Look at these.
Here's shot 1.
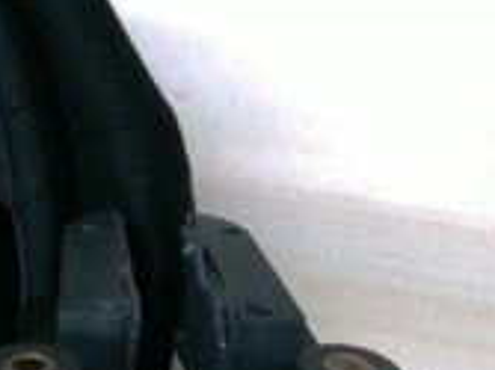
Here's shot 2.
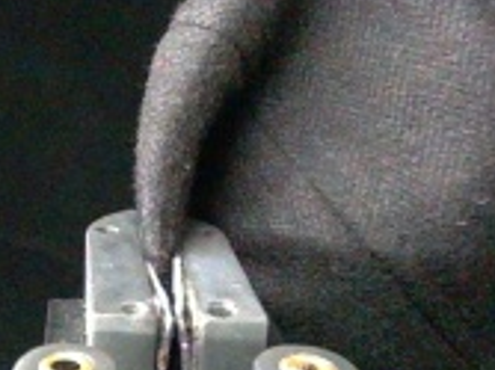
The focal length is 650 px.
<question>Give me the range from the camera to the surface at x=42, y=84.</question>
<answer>Approx. 110.2 centimetres</answer>
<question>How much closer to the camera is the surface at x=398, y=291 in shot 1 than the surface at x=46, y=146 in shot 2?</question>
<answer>97.3 centimetres</answer>
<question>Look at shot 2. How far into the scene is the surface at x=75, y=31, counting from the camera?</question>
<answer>Approx. 111.1 centimetres</answer>
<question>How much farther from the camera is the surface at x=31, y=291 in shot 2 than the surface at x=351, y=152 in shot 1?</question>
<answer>102.1 centimetres</answer>
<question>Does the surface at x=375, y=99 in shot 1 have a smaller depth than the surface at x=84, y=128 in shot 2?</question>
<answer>Yes</answer>
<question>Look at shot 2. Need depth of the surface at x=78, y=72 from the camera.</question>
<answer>Approx. 113.1 centimetres</answer>
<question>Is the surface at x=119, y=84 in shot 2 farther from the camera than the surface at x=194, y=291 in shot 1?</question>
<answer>Yes</answer>
